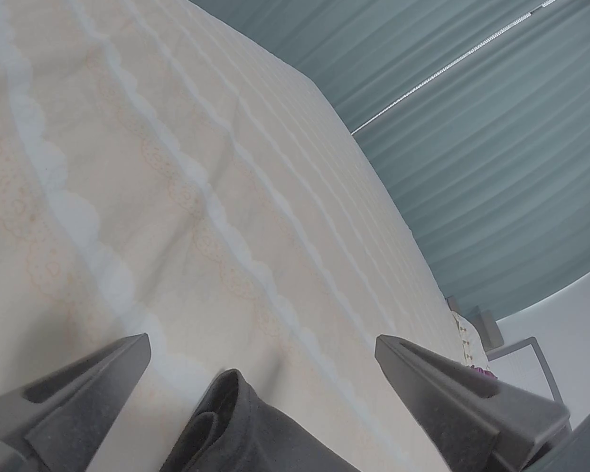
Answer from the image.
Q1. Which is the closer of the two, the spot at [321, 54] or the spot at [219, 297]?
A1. The spot at [219, 297].

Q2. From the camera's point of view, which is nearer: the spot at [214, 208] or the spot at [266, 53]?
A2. The spot at [214, 208].

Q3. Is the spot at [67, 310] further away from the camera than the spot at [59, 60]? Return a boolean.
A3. False

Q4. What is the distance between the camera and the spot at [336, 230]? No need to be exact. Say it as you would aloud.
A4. Twelve inches.

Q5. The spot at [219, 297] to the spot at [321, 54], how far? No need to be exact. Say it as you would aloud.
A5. Sixty-three inches.

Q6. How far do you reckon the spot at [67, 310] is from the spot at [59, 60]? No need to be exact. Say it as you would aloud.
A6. Six inches.

